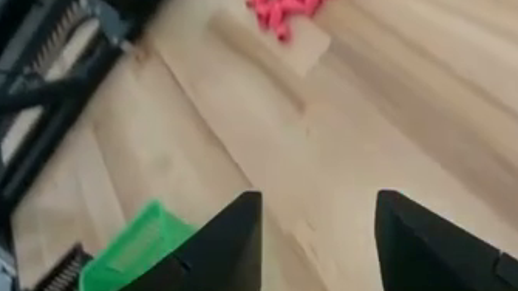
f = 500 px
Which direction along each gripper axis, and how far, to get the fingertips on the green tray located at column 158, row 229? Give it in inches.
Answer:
Left by 4.2 in, down by 6.8 in and forward by 10.2 in
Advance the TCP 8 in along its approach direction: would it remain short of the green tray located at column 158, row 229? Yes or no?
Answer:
Yes
